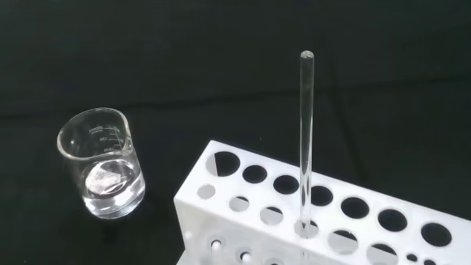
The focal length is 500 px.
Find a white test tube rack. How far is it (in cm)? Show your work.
Pixel: (318, 211)
Opposite edges: (175, 206), (424, 206)
Apparent span = 424 − 175 = 249 px
Real span ≈ 19.9 cm
Depth = focal length × real span ÷ apparent span = 500 × 19.9 ÷ 249 = 40.0 cm
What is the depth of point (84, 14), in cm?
82.2
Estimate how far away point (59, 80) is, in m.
0.699
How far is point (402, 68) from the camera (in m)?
0.646
